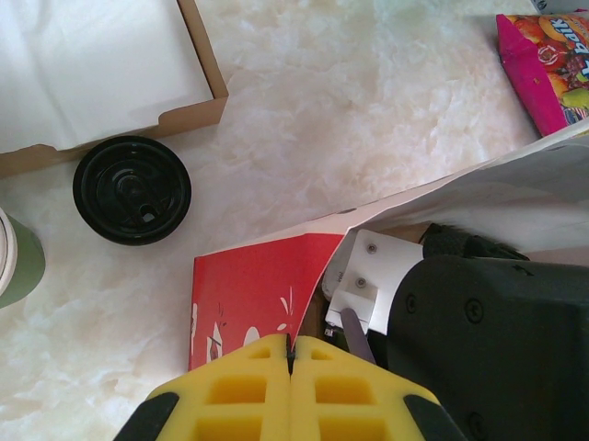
> Which way would a fan aimed from the green cup near (x=21, y=250) at the black lid near (x=132, y=184) push the air, left or right as seen by the camera?
right
> Switching this landscape shot to portrait by rotating it 90 degrees to the right, is the black lid near (x=132, y=184) below or above the green cup near (x=21, y=250)?
below
> Moving sideways at a steady speed, the cardboard box near (x=187, y=118) would exit the picture quickest by heading which way, left or right?
left
> The cardboard box near (x=187, y=118) lands on which side, right or left, if the image is flipped side-to-side?
right
